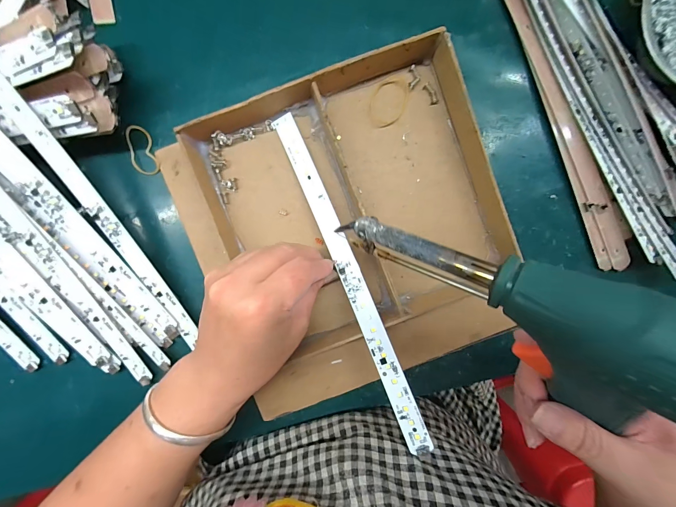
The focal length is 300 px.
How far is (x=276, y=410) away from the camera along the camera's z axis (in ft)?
0.902

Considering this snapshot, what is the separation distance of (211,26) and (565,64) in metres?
0.305

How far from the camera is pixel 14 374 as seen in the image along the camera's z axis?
0.880 feet

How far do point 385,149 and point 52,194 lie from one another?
0.264 m

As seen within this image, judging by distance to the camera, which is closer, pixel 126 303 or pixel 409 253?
pixel 409 253

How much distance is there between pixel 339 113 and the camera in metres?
0.263

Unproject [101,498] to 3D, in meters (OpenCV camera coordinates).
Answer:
(-0.155, 0.160, 0.199)

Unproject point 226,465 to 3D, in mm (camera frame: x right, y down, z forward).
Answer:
(-96, 184, 264)

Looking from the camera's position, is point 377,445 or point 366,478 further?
point 377,445

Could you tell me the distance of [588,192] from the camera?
265 mm

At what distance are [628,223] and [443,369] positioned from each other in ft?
0.661

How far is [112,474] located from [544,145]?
415 mm

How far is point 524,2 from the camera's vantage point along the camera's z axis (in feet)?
0.830

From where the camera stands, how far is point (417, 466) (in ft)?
0.688

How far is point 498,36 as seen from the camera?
26.3cm

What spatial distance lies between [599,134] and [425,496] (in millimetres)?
310

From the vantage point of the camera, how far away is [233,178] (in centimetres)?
26.4

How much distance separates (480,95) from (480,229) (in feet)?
0.383

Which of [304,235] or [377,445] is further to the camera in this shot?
[304,235]

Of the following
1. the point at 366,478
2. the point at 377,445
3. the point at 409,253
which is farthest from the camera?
the point at 377,445

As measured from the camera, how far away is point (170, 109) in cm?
26.3

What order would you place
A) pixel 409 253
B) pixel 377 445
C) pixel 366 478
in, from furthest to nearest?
pixel 377 445
pixel 366 478
pixel 409 253

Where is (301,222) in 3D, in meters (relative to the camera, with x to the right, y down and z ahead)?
(-0.032, -0.027, 0.267)
